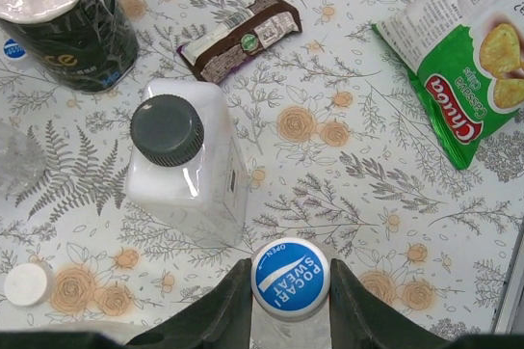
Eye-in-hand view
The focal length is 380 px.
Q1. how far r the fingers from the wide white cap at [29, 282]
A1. 12.0 inches.

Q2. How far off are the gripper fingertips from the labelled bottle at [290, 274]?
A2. 0.8 inches.

